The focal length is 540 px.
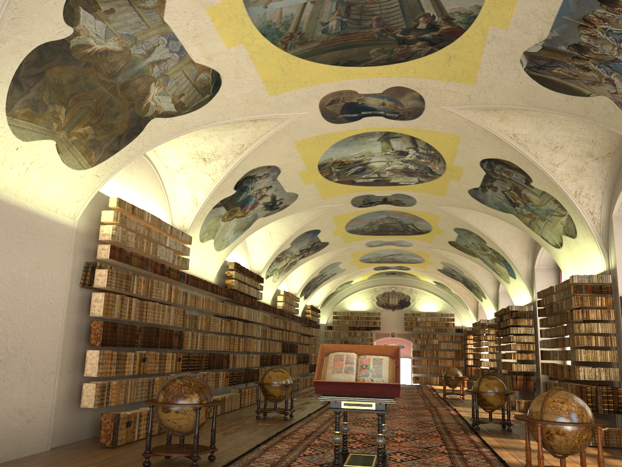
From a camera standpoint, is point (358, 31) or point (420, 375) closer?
point (358, 31)

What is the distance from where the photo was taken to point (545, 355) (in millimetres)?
15333

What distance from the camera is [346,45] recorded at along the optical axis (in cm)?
1009

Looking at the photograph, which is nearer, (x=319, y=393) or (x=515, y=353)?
(x=319, y=393)

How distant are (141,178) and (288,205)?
20.6 feet

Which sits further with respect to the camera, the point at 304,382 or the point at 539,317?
the point at 304,382

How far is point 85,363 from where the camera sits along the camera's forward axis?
10240mm

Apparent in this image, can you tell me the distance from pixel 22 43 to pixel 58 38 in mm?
502

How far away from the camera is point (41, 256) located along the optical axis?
9350mm

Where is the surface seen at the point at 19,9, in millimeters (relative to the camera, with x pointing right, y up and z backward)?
(-3793, 3055, -7014)

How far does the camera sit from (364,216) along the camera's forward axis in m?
22.3

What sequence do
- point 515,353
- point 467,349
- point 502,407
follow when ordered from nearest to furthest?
point 502,407 → point 515,353 → point 467,349

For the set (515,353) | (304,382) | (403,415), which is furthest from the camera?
(304,382)

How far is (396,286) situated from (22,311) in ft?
105

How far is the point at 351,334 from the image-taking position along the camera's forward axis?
3793cm

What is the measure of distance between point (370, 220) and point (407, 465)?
14789 millimetres

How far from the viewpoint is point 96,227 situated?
11207mm

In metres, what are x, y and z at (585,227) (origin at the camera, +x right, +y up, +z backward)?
(6.78, 0.42, -13.32)

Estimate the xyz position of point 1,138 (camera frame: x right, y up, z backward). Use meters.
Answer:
(-4.65, 1.59, -8.09)

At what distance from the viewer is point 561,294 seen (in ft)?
45.8

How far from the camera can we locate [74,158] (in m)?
9.63

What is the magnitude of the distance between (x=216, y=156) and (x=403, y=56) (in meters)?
5.54

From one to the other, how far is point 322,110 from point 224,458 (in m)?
7.80
